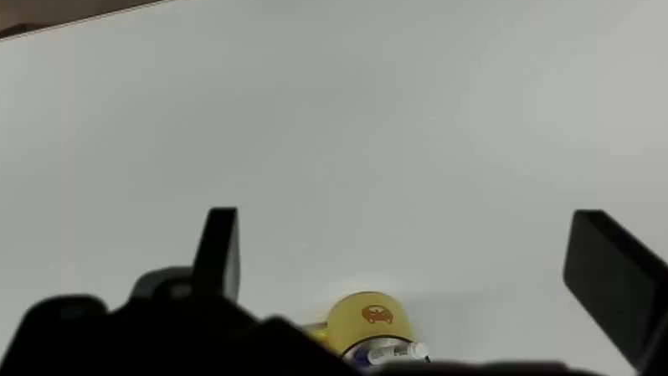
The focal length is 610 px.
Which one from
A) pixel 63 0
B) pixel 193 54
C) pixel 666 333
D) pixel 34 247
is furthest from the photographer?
pixel 63 0

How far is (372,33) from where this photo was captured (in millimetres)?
544

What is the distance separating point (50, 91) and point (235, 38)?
0.17 metres

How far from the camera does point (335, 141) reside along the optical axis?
581 mm

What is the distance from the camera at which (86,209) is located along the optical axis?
57.6 centimetres

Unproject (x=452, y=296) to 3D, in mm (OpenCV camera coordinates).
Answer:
(124, 115, 669)

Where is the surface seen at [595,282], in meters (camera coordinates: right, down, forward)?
(0.062, 0.022, 0.152)

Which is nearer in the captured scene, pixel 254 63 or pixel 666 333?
pixel 666 333

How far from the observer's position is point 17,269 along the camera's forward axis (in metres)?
0.59

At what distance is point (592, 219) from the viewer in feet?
0.51

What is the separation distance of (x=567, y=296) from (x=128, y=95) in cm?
50.1

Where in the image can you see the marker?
(397, 354)

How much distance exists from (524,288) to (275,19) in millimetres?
387

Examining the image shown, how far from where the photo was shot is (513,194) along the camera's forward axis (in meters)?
0.63

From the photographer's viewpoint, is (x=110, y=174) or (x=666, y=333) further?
(x=110, y=174)

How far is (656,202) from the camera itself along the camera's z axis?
0.65m

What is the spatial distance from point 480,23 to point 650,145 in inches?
8.60

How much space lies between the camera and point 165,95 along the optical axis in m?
0.54
